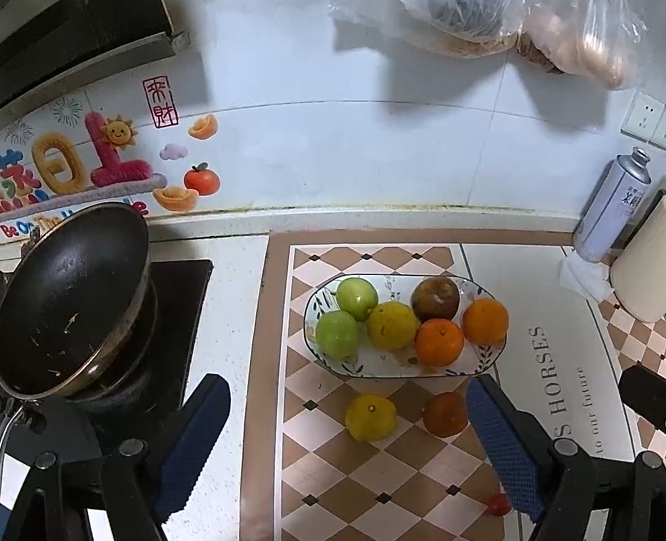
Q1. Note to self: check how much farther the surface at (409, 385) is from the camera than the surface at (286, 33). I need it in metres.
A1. 0.073 meters

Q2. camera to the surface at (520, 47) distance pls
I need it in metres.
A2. 0.303 meters

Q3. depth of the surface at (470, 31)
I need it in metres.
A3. 0.241 meters

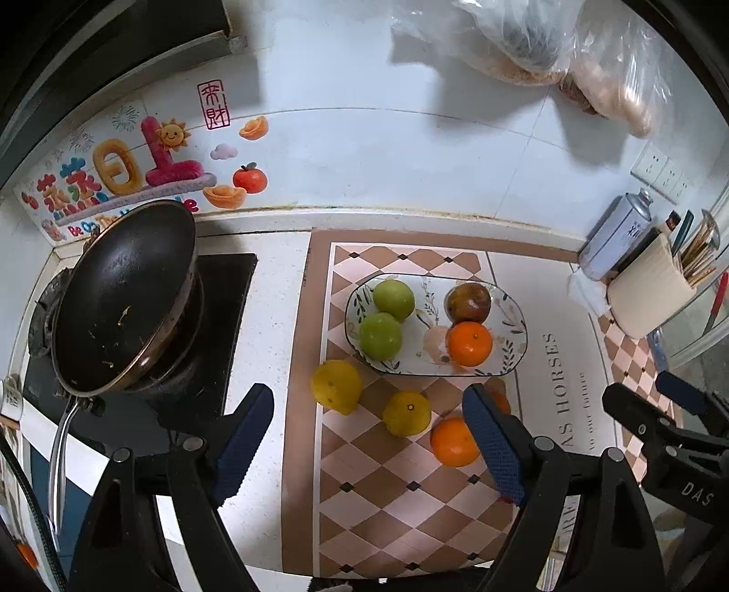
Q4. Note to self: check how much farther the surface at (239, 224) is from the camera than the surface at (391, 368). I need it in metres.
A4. 0.118 meters

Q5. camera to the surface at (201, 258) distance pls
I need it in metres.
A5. 0.454 meters

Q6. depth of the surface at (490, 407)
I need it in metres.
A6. 0.091 meters

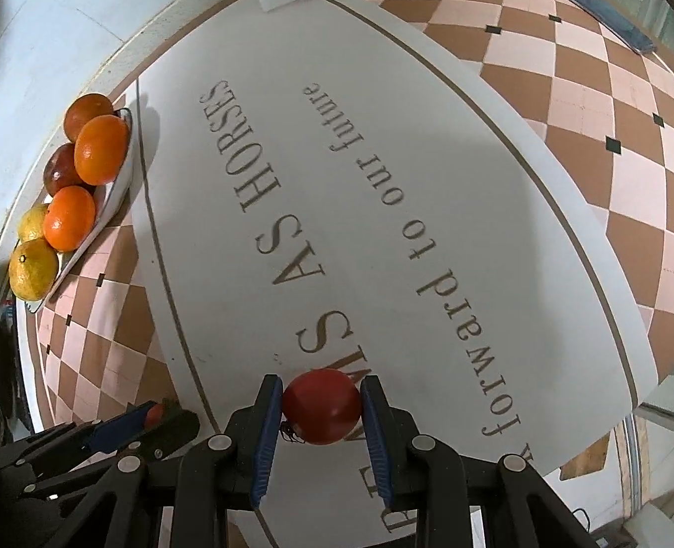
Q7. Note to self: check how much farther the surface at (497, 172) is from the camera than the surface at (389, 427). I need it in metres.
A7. 0.056 meters

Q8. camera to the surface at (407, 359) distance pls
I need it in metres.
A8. 0.135 meters

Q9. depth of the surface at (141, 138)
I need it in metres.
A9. 0.235 meters

